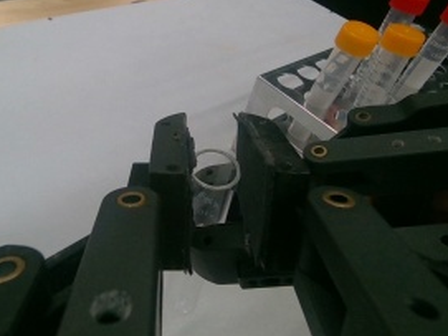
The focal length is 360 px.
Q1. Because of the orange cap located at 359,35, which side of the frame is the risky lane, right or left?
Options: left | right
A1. right

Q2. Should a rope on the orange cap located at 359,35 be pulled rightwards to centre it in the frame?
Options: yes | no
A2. no

